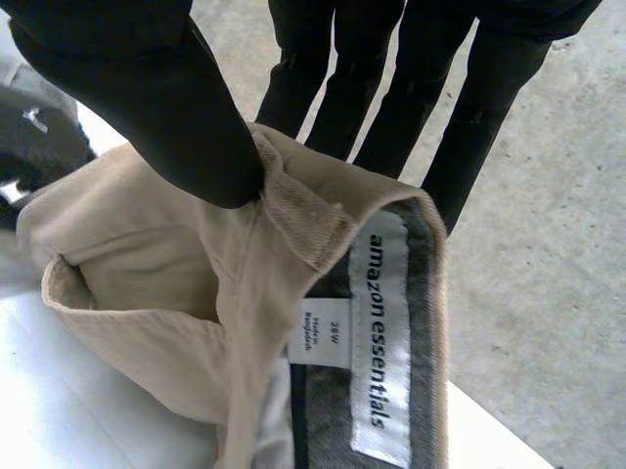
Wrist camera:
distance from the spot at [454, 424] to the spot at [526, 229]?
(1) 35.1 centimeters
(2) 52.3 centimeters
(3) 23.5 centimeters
(1) 35.1 centimeters
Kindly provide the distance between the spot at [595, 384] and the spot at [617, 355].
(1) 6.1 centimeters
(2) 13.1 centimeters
(1) 6.1 centimeters
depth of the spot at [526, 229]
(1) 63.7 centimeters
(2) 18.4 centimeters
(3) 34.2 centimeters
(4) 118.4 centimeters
(1) 63.7 centimeters
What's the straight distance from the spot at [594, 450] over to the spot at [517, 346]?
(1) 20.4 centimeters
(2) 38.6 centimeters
(1) 20.4 centimeters
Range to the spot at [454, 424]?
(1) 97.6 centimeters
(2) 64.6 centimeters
(2) 64.6 centimeters
